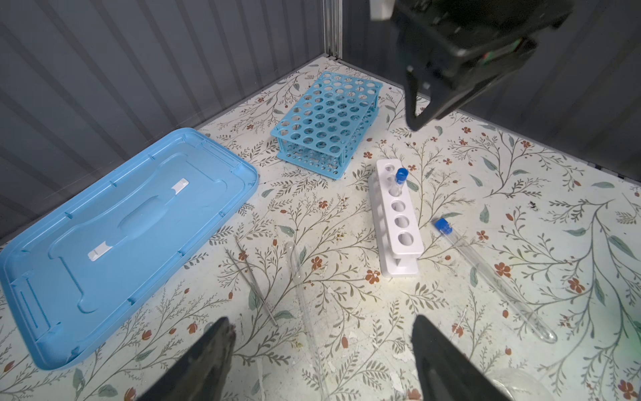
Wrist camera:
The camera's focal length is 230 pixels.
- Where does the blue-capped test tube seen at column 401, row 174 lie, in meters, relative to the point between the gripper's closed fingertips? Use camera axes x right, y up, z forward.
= [0.097, 0.080, 0.176]
